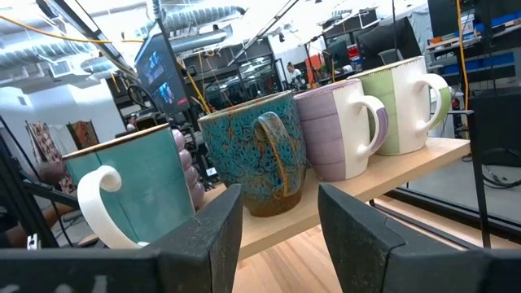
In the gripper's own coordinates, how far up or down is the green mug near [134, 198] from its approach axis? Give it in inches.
down 2.4 in
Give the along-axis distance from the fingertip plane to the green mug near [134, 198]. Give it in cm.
9.4 cm
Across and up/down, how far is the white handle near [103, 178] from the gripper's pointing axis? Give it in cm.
left 12.8 cm / down 3.6 cm
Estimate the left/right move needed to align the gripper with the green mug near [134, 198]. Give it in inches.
left 4.5 in
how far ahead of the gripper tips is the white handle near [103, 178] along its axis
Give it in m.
0.081 m
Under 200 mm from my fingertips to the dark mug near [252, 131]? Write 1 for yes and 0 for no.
1
